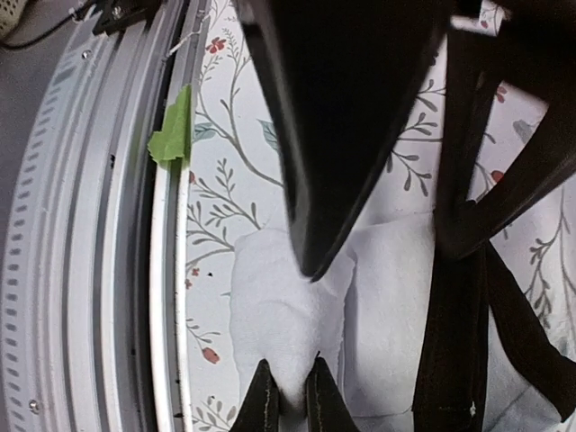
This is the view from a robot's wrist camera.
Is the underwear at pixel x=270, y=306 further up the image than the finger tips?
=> yes
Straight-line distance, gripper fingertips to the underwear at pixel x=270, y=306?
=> 1 inch
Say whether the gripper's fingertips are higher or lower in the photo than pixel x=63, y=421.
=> higher
